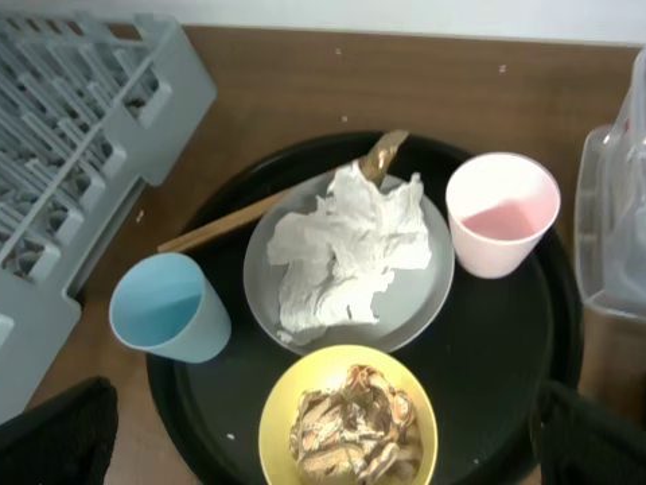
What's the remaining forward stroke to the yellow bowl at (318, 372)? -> Approx. 7.4 inches.
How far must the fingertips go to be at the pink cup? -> Approx. 12.1 inches.
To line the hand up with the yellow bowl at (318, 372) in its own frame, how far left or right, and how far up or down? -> 0.2 inches left and 6.1 inches down.
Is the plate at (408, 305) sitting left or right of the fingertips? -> Right.
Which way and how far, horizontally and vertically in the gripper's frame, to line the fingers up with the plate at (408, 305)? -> 2.8 inches right and 5.2 inches down.
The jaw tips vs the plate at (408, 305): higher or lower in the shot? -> Lower.
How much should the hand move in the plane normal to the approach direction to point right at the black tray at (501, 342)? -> 5.6 inches right and 5.7 inches down.
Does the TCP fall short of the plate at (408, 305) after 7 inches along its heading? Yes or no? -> Yes.
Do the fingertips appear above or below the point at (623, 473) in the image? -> Above.
